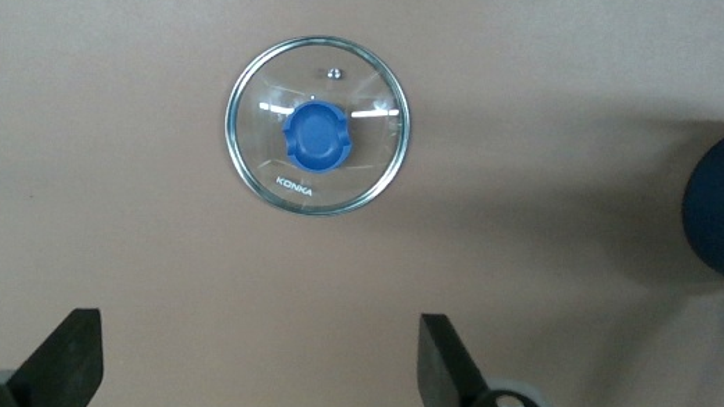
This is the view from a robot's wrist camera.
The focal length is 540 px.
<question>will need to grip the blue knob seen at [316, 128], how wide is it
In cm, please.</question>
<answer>About 5.3 cm</answer>
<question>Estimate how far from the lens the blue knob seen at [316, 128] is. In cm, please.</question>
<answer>About 45.5 cm</answer>
